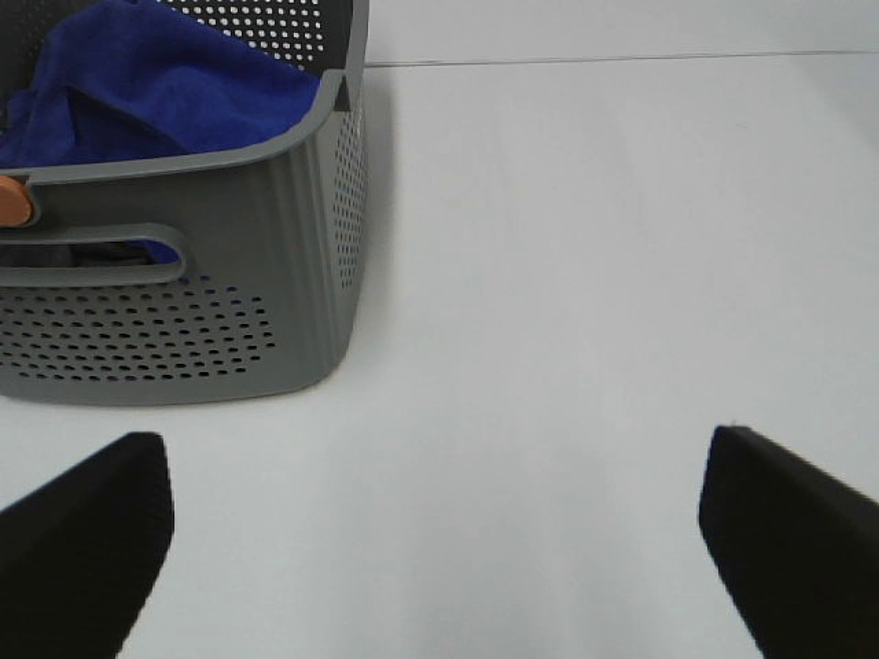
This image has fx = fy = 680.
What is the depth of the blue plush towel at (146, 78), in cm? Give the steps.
Actual size ≈ 18.9 cm
Edges: (32, 86), (295, 68)
Size in pixels = √((295 - 32)² + (86 - 68)²) = 264 px
Distance = focal length · actual size / size in pixels = 680 · 18.9 / 264 = 48.7 cm
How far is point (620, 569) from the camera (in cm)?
35.6
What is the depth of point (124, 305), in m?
0.327
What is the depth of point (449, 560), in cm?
35.8
